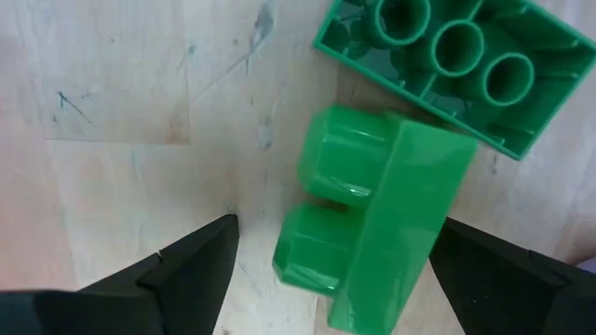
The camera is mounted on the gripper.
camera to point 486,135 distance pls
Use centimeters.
8.3cm
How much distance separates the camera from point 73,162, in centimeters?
9.9cm
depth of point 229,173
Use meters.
0.103m
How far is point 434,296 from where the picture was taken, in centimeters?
12.8cm
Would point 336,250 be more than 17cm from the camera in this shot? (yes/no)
no
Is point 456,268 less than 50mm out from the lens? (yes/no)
no
